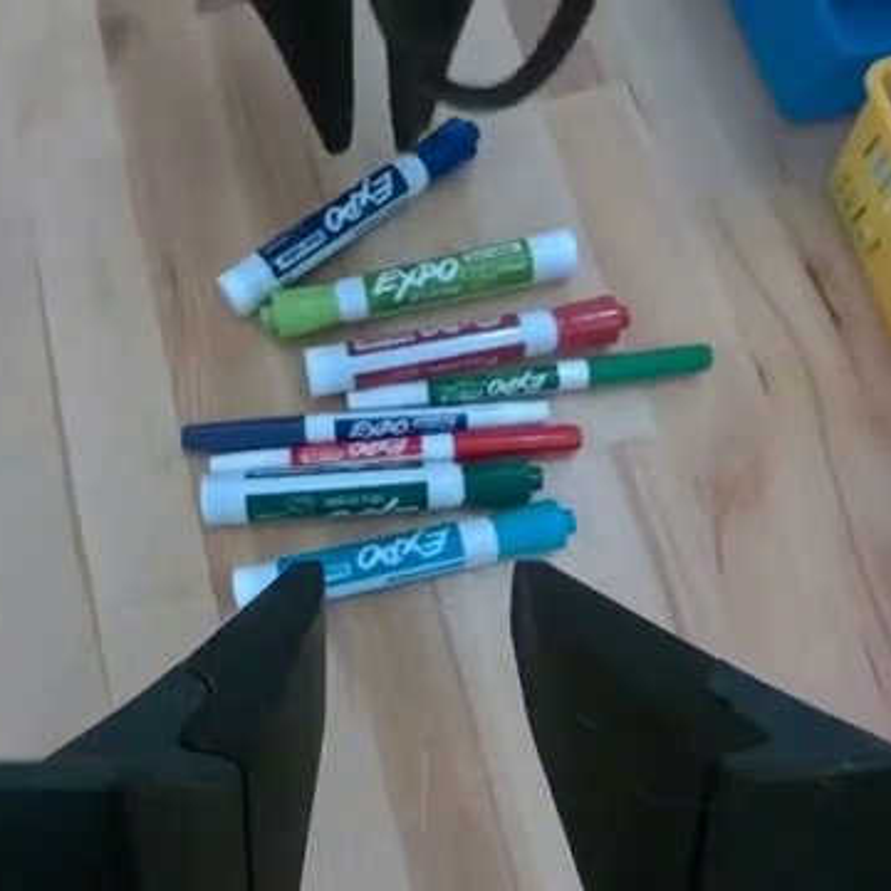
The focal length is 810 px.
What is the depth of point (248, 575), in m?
0.279
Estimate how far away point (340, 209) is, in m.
0.310
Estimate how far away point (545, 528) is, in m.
0.279
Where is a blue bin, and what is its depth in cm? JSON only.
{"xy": [815, 90], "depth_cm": 30.5}
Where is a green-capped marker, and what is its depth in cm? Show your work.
Position in the image: (617, 370)
Edge pixels: (350, 405), (711, 356)
Apparent size = √((711 − 350)² + (405 − 356)²) = 364 px
Actual size ≈ 13.5 cm
Depth = focal length × actual size ÷ apparent size = 810 × 13.5 ÷ 364 = 30.0 cm
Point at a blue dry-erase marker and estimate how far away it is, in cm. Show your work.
Position in the image: (315, 238)
Edge pixels: (226, 300), (477, 128)
Apparent size = √((477 − 226)² + (300 − 128)²) = 304 px
Actual size ≈ 12.3 cm
Depth = focal length × actual size ÷ apparent size = 810 × 12.3 ÷ 304 = 32.8 cm
